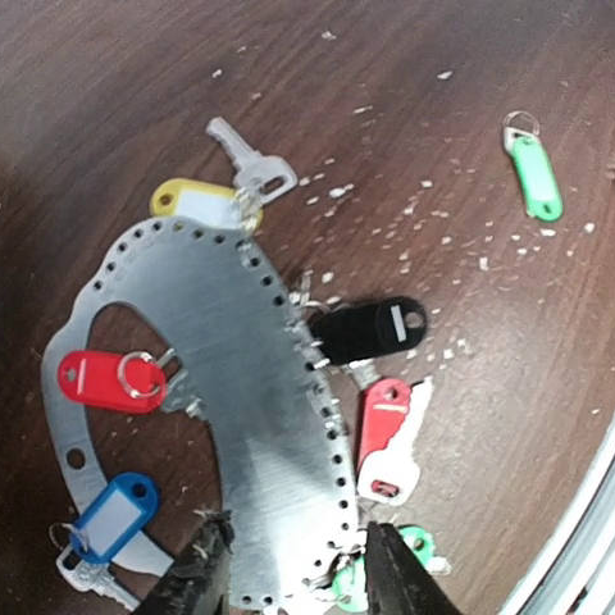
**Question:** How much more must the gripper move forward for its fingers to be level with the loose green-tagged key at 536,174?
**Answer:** 0.15 metres more.

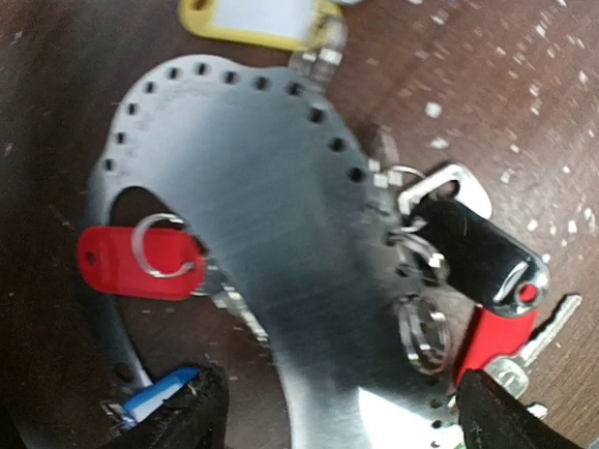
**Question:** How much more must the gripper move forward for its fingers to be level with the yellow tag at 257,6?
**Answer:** 0.04 metres more.

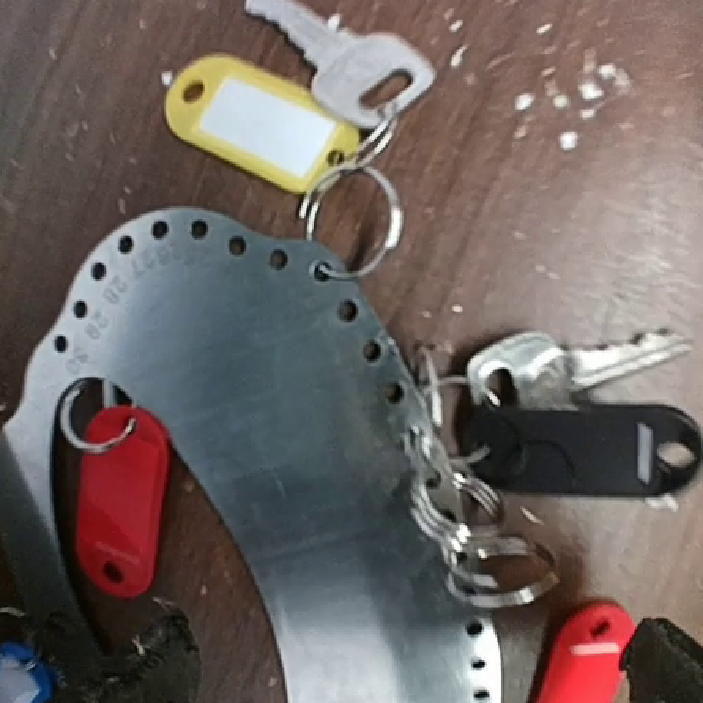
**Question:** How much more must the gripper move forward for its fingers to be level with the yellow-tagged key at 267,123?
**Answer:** 0.05 metres more.

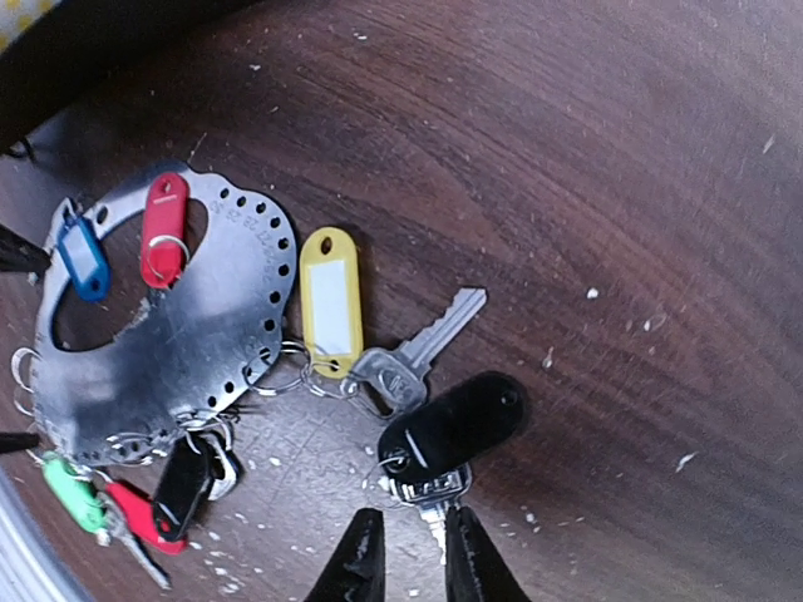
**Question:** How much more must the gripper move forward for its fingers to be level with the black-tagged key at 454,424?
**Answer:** 0.04 metres more.

